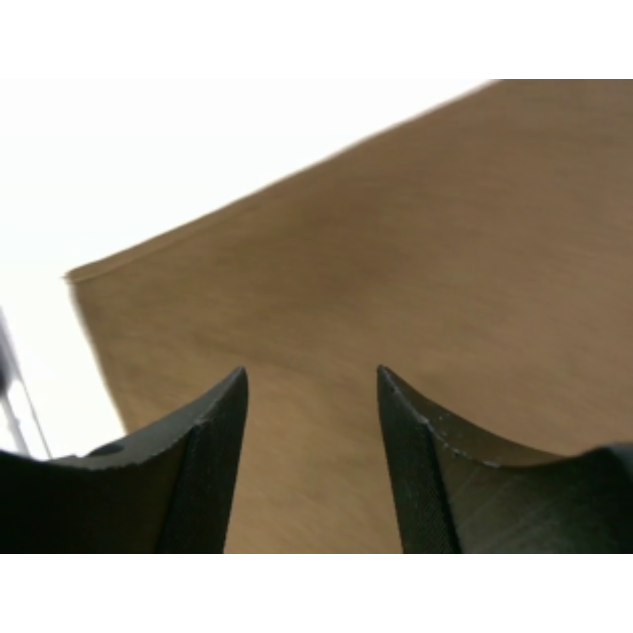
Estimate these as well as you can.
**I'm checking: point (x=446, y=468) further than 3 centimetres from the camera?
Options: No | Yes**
Yes

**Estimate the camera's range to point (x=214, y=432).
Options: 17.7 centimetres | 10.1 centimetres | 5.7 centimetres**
10.1 centimetres

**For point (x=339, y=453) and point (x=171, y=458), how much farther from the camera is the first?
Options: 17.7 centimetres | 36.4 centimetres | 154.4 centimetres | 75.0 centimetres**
17.7 centimetres

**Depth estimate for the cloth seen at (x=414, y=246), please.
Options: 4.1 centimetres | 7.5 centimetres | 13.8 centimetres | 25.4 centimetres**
25.4 centimetres

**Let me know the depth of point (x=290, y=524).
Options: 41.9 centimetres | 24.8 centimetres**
24.8 centimetres

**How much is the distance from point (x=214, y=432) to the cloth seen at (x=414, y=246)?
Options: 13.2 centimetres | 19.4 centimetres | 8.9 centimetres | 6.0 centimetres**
19.4 centimetres

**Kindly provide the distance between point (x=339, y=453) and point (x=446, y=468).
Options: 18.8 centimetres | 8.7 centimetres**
18.8 centimetres

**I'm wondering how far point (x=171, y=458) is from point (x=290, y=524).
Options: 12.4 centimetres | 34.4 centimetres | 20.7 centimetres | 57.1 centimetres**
20.7 centimetres

